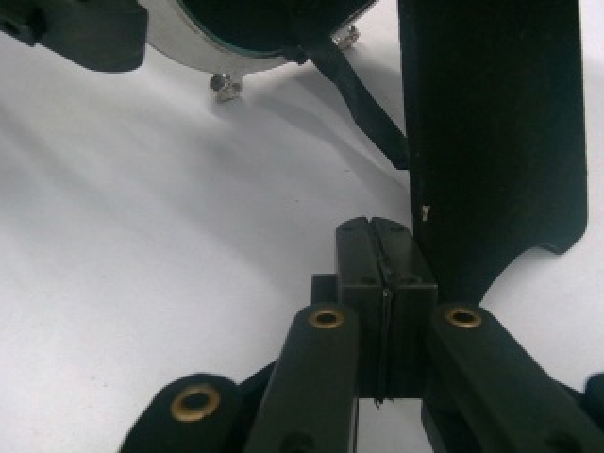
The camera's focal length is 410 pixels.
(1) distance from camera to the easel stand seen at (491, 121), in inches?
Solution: 3.4 in.
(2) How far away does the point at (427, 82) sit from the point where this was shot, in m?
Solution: 0.080 m.
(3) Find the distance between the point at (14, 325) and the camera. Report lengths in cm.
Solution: 11.5 cm.
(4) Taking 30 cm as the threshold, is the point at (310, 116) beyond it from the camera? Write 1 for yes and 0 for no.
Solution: 0
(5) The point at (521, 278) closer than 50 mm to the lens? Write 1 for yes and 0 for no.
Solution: 0
